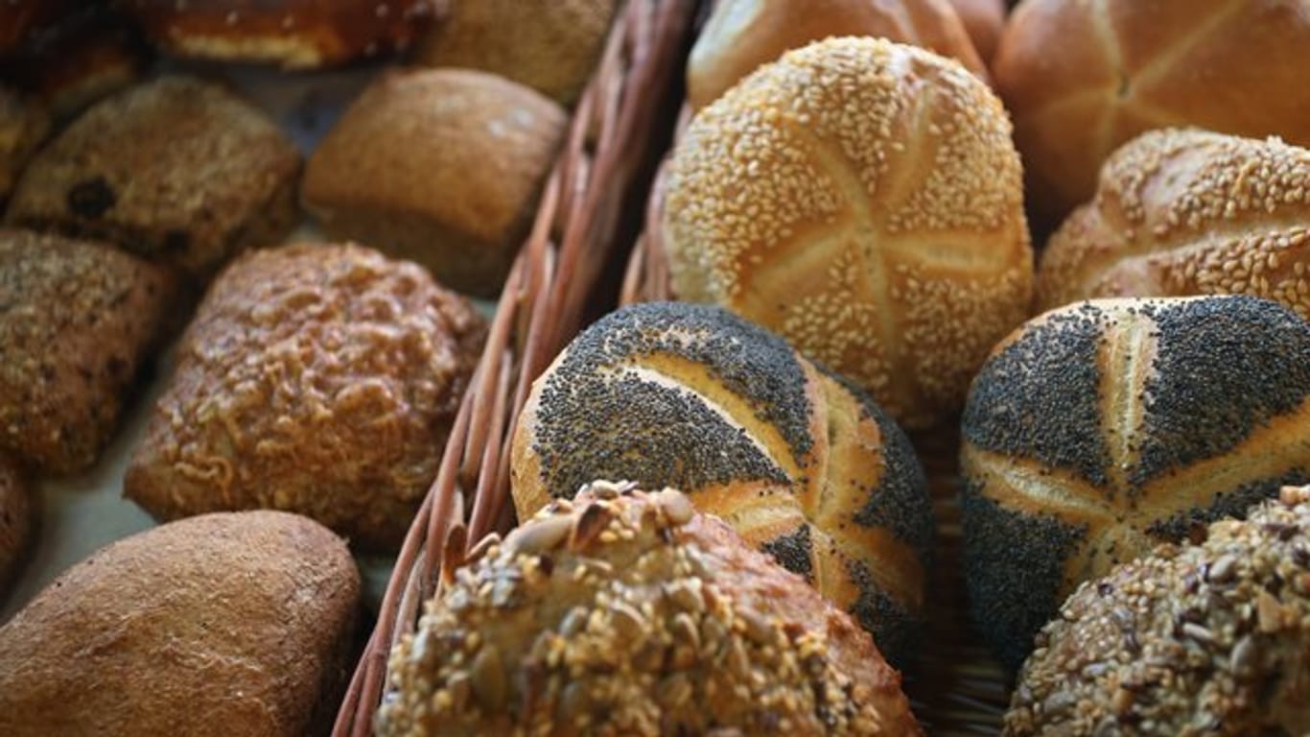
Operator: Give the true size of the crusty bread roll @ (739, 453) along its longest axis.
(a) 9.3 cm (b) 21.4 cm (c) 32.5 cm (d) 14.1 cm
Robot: a
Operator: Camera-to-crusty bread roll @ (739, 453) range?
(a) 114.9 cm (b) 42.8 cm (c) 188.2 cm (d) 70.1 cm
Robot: b
